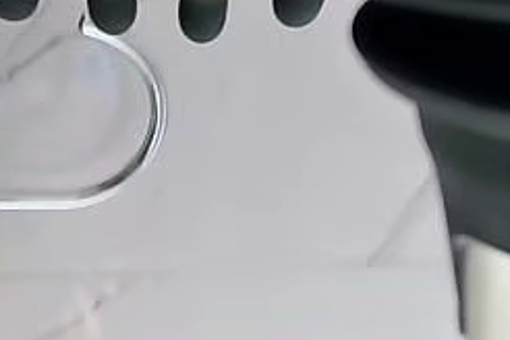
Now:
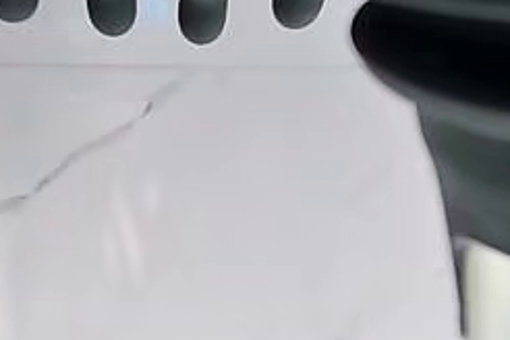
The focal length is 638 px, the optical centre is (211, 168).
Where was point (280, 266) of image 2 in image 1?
out of view
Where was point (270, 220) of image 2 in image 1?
out of view
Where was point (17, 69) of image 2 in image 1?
out of view
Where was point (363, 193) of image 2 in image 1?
out of view
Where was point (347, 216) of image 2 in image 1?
out of view
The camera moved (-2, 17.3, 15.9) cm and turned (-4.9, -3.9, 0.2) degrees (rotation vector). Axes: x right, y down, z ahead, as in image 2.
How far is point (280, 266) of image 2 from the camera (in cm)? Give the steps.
In image 1: out of view, so can't triangulate
Estimated depth: about 81.8 cm
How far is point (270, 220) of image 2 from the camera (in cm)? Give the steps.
In image 1: out of view, so can't triangulate
Estimated depth: about 79.3 cm
